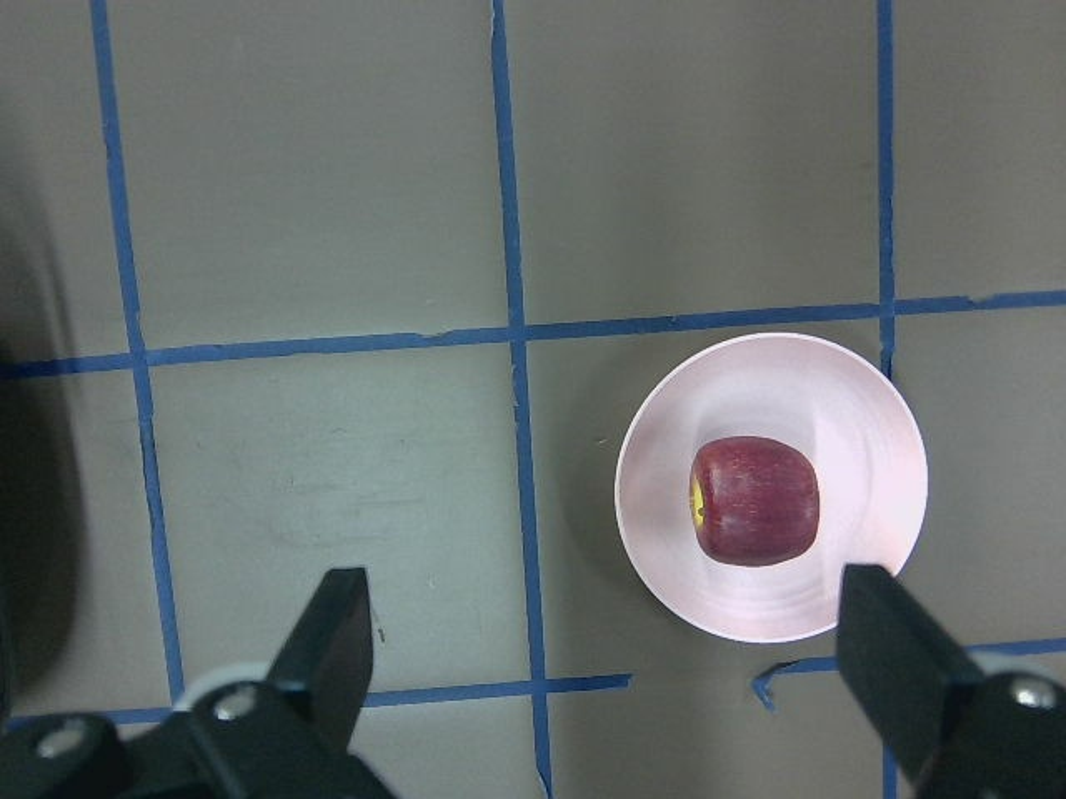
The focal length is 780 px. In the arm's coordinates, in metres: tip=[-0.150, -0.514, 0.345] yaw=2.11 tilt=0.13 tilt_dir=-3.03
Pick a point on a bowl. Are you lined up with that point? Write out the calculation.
Bowl: pixel (797, 390)
Where the gripper would land: (547, 412)
Gap right in the picture ≈ 0.159 m
Gap up in the picture ≈ 0.012 m
Picture right, in the arm's axes = (cos(yaw), sin(yaw)) = (cos(2.11), sin(2.11)) = (-0.513, 0.858)
Picture up, in the arm's axes = (-sin(yaw), cos(yaw)) = (-0.858, -0.513)
Move = gap right * picture right + gap up * picture up = 0.159 * (-0.513, 0.858) + 0.012 * (-0.858, -0.513) = (-0.092, 0.130) m
Target = tip + move = (-0.150, -0.514) + (-0.092, 0.130) = (-0.242, -0.384) m
Length of the move = sqrt((-0.092)^2 + 0.130^2) = 0.159 m
Lined up (within 0.02 m)? 0.159 >= 0.02, so no
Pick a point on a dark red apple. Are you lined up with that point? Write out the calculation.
Dark red apple: pixel (753, 490)
Where the gripper would land: (547, 412)
Gap right in the picture ≈ 0.111 m
Gap up in the picture ≈ -0.037 m
Picture right, in the arm's axes = (cos(yaw), sin(yaw)) = (cos(2.11), sin(2.11)) = (-0.513, 0.858)
Picture up, in the arm's axes = (-sin(yaw), cos(yaw)) = (-0.858, -0.513)
Move = gap right * picture right + gap up * picture up = 0.111 * (-0.513, 0.858) + (-0.037) * (-0.858, -0.513) = (-0.025, 0.114) m
Target = tip + move = (-0.150, -0.514) + (-0.025, 0.114) = (-0.175, -0.400) m
Length of the move = sqrt((-0.025)^2 + 0.114^2) = 0.117 m
Lined up (within 0.02 m)? 0.117 >= 0.02, so no
